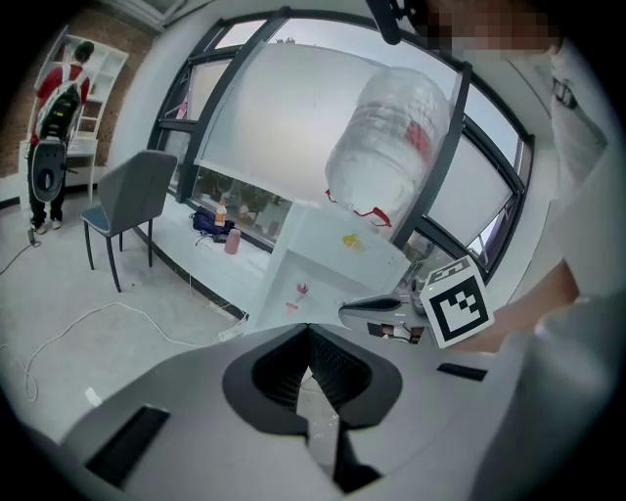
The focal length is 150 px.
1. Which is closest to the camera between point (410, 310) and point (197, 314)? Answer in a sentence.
Comparing how far point (410, 310) and point (197, 314) are from the camera, the nearer is point (410, 310).
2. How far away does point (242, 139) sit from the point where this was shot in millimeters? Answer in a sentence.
Along the camera's viewing axis, point (242, 139) is 913 mm out.
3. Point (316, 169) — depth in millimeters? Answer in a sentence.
The range from the camera to point (316, 169) is 899 mm.
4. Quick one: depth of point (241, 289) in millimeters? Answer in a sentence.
Relative to the camera, point (241, 289) sits at a depth of 800 mm.
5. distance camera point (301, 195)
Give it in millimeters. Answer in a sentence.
The distance between the lens and point (301, 195) is 964 mm.
